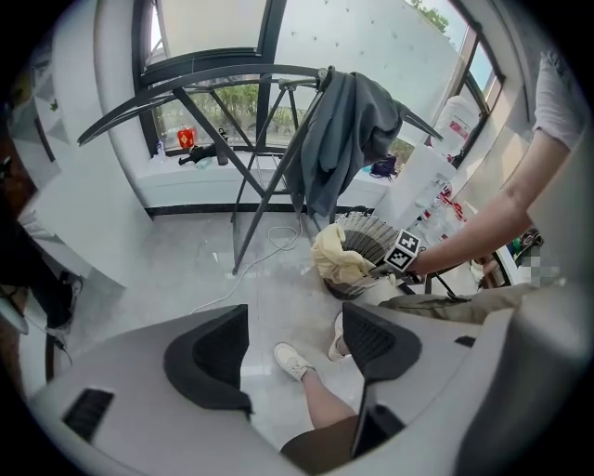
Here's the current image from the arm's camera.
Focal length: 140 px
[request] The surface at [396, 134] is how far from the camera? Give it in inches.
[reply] approximately 11.3 inches
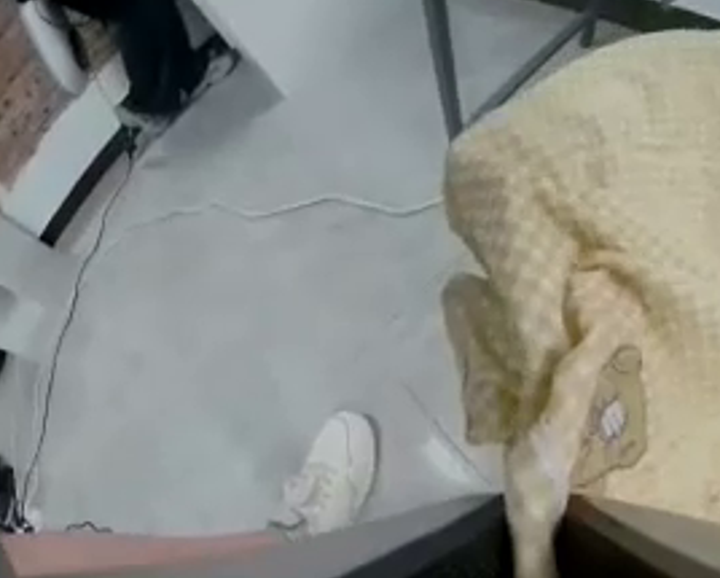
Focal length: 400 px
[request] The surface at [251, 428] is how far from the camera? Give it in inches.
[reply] approximately 30.8 inches
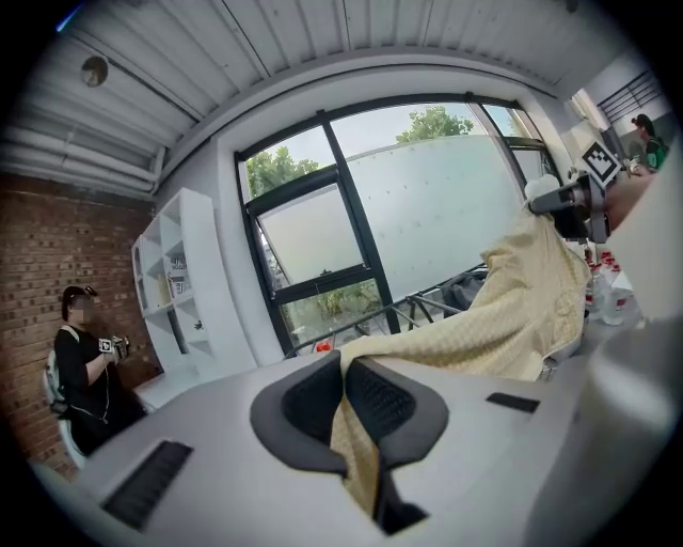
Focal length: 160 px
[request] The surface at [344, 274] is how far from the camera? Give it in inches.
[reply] approximately 46.1 inches
